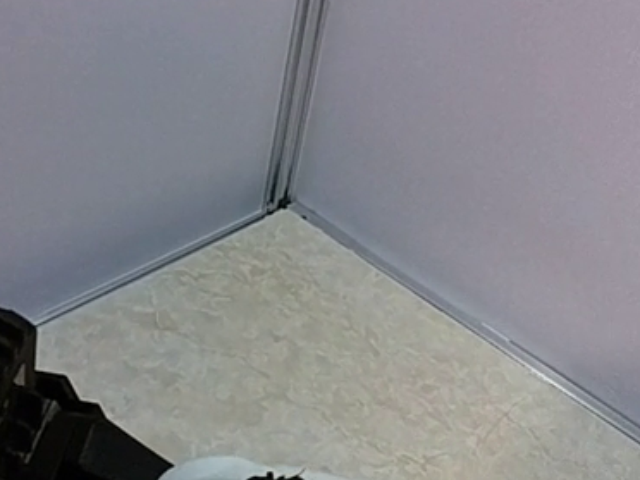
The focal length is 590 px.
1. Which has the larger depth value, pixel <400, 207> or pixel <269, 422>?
pixel <400, 207>
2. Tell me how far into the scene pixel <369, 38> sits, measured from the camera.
71.5 centimeters
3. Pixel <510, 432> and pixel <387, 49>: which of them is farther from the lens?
pixel <387, 49>
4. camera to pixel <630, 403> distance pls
65.3 centimeters
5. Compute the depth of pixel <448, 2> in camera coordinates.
62.6 centimeters
